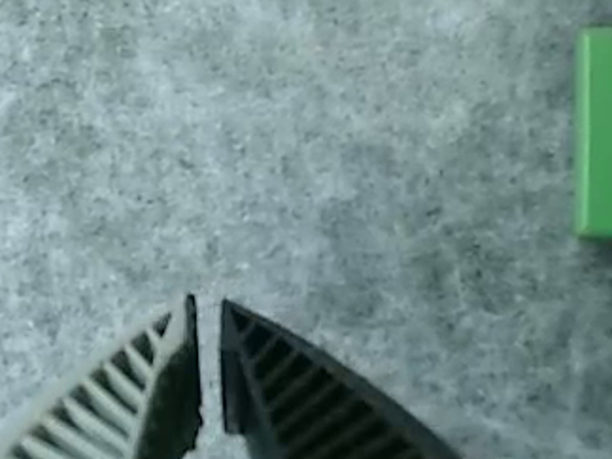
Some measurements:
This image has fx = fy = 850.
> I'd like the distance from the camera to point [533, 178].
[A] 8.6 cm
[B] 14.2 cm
[B]
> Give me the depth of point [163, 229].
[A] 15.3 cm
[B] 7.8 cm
[A]
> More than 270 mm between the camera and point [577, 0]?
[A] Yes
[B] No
[B]
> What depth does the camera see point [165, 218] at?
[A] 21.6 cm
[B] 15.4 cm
[B]
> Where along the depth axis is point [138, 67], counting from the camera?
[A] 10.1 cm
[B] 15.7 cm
[B]
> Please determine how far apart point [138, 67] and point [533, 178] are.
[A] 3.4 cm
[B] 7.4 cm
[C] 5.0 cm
[B]
